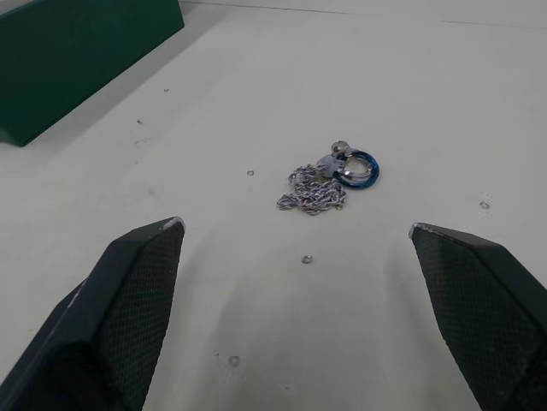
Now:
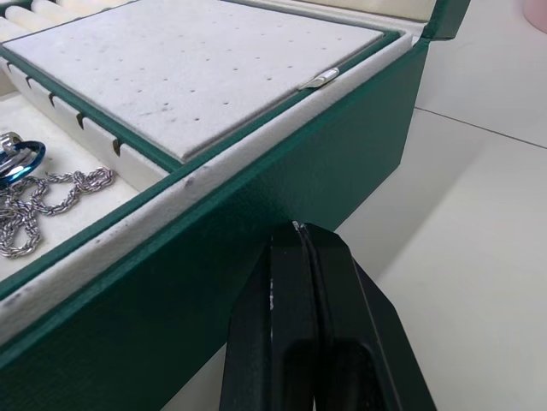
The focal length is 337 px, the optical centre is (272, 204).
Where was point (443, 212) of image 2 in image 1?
[203, 37]
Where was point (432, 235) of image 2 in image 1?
[196, 45]
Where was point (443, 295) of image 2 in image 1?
[196, 61]
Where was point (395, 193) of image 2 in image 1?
[179, 35]
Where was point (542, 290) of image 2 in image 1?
[240, 50]
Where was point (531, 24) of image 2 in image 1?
out of view
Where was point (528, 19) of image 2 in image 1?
out of view
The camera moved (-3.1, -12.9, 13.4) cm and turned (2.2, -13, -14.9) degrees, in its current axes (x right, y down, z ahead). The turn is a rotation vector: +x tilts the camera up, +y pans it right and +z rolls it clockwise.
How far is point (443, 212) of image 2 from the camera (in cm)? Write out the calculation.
Same point in image 1: (203, 37)
Lens distortion: small
With the camera's turn undone = (203, 37) rotated by (-2.2, 13, 14.9) degrees = (322, 52)
Parallax in y = 52 − 212 = -160 px
Pixels from centre = 52 − 204 = -152 px
Depth = (focal length × move down − pixels from centre × move ahead) / parallax = (337 × (-12.9) − (-152) × 13.4) / (-160) = (-4347.3 − (-2036.8)) / (-160) = -2310.5 / (-160) = 14.4 cm
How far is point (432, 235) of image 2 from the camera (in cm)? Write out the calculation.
Same point in image 1: (196, 45)
Lens distortion: small
With the camera's turn undone = (196, 45) rotated by (-2.2, 13, 14.9) degrees = (314, 58)
Parallax in y = 58 − 235 = -177 px
Pixels from centre = 58 − 204 = -146 px
Depth = (focal length × move down − pixels from centre × move ahead) / parallax = (337 × (-12.9) − (-146) × 13.4) / (-177) = (-4347.3 − (-1956.4)) / (-177) = -2390.9 / (-177) = 13.5 cm
